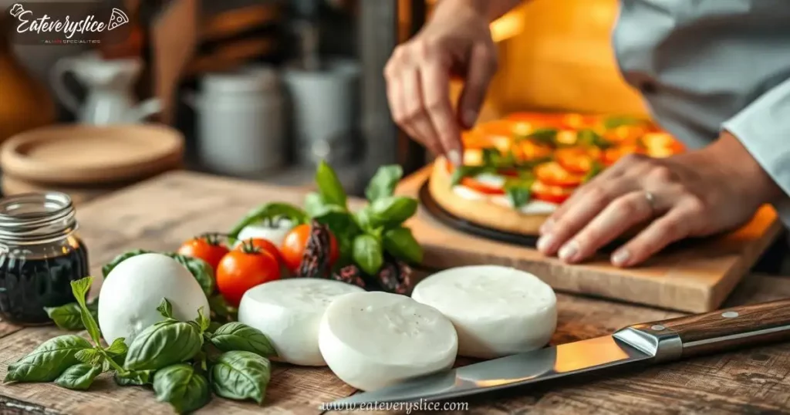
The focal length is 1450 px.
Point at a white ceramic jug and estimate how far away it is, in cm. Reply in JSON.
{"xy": [102, 89], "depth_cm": 175.3}
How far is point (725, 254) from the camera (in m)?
1.127
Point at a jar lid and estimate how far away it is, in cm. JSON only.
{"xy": [241, 81], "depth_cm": 194.5}
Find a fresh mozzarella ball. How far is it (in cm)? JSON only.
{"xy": [492, 308], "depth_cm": 97.7}
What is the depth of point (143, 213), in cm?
127.1
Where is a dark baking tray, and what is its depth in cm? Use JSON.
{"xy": [511, 235], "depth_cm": 116.6}
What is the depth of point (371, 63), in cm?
189.5
